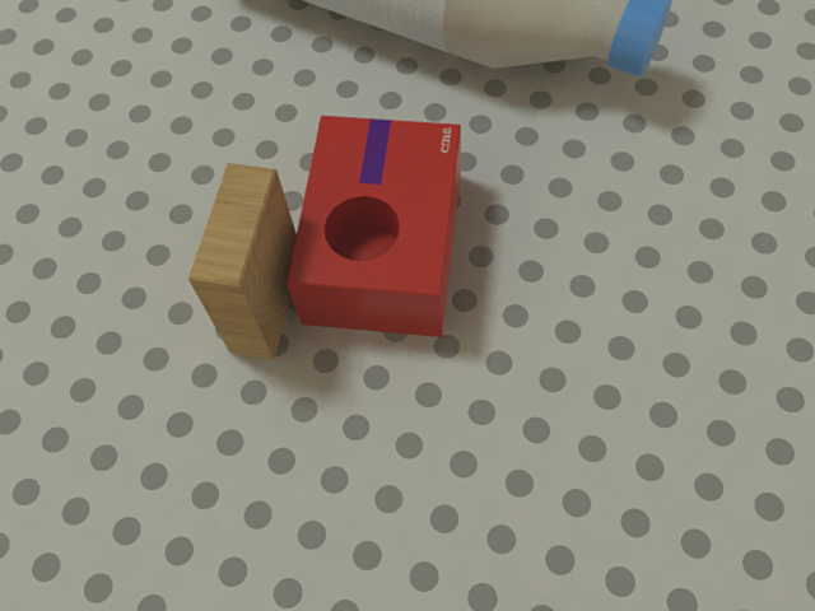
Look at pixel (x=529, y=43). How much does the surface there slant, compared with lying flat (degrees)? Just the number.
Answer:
88
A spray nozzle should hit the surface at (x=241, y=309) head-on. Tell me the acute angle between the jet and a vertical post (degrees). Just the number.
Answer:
90
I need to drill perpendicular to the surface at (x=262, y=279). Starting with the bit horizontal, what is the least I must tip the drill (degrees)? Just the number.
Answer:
0
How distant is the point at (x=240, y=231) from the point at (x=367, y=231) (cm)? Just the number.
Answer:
6
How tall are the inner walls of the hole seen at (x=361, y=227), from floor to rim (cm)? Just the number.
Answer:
2
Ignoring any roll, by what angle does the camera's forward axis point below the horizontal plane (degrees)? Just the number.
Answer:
63
